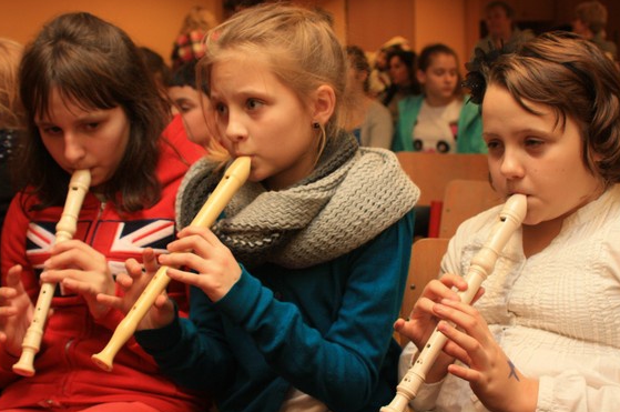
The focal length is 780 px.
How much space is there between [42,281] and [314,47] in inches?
24.8

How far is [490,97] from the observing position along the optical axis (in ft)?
3.96

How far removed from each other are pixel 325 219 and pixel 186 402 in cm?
47

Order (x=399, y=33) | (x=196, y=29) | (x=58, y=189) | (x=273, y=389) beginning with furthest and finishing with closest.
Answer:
(x=399, y=33), (x=196, y=29), (x=58, y=189), (x=273, y=389)

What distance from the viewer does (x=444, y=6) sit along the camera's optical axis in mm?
8361

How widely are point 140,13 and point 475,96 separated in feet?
15.6

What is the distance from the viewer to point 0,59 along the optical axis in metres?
1.81

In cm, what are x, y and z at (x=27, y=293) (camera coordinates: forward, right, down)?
(151, -55, 17)

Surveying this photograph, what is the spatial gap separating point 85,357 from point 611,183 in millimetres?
972

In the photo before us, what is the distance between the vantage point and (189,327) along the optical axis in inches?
51.9

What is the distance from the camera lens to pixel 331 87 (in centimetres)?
134

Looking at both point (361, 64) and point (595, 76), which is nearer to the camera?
point (595, 76)

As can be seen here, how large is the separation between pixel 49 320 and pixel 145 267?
34 centimetres

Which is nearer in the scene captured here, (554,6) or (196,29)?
(196,29)

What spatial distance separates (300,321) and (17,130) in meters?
0.93

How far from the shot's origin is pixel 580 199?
3.93 ft

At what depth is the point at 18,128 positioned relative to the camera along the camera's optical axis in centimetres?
176

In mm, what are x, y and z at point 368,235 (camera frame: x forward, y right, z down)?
(1251, 94, 48)

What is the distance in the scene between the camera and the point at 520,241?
1.28 m

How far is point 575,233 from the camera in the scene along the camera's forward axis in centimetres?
120

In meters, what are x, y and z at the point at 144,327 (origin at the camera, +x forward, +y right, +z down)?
(1.28, -0.27, 0.20)

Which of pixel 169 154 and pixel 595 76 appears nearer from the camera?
pixel 595 76

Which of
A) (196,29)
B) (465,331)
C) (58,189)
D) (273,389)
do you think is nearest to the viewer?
(465,331)
